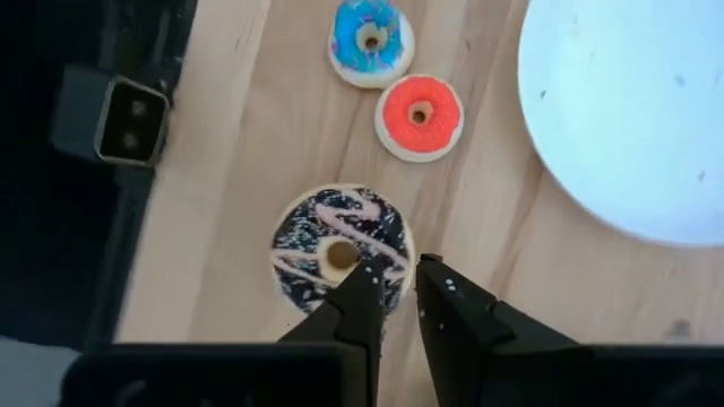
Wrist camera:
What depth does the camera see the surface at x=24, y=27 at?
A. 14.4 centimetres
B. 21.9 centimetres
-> B
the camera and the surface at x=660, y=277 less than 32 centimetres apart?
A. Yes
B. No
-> A
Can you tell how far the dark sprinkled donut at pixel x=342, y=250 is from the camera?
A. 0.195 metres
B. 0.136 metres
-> A
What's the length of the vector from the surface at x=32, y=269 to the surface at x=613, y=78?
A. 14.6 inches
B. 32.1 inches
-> A
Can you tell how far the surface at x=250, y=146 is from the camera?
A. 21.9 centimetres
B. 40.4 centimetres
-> A
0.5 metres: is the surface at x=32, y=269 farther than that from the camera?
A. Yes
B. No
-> B
